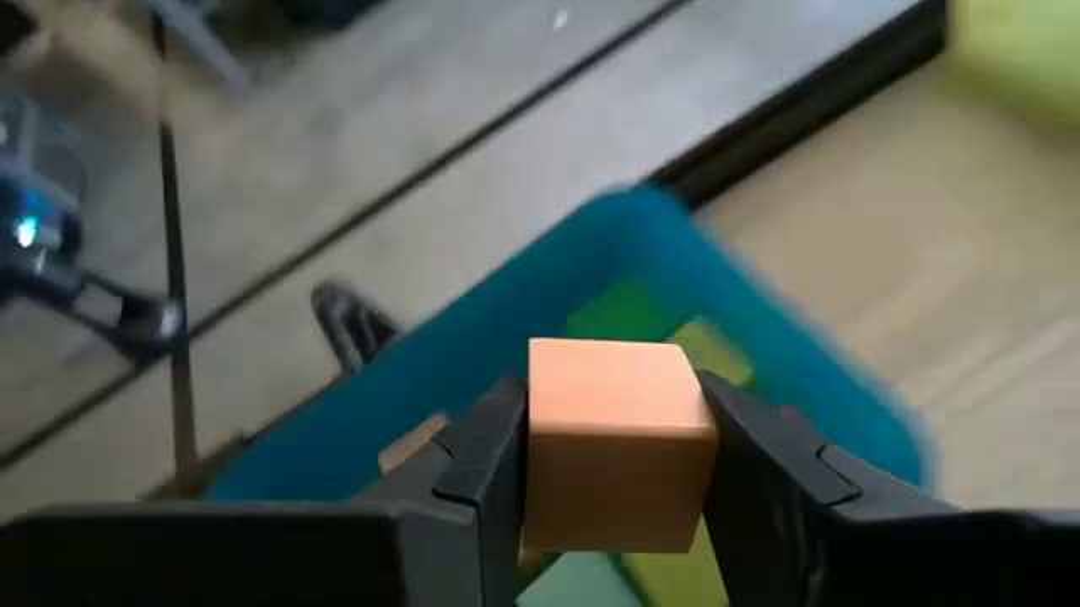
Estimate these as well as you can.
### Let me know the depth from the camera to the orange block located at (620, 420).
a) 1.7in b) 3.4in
b

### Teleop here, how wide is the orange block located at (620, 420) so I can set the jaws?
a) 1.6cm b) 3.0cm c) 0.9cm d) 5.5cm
b

